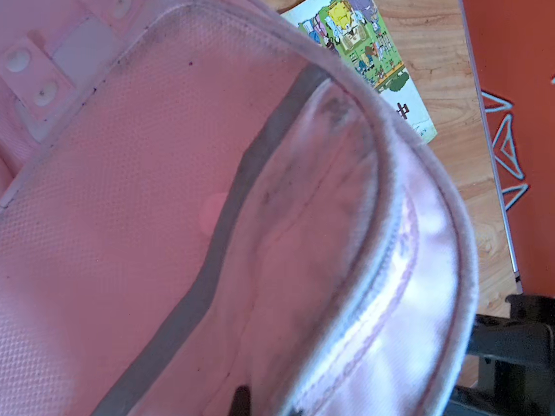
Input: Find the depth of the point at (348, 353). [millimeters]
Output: Maybe 88 millimeters.
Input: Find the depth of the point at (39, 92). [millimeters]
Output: Maybe 186 millimeters.
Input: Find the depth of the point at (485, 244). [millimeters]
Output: Maybe 533 millimeters.
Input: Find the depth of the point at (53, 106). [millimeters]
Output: Maybe 185 millimeters.
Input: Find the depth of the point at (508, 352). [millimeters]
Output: Maybe 186 millimeters.
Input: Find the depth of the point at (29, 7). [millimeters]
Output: Maybe 195 millimeters.
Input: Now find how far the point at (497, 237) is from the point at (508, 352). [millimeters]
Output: Best guess: 430 millimeters.
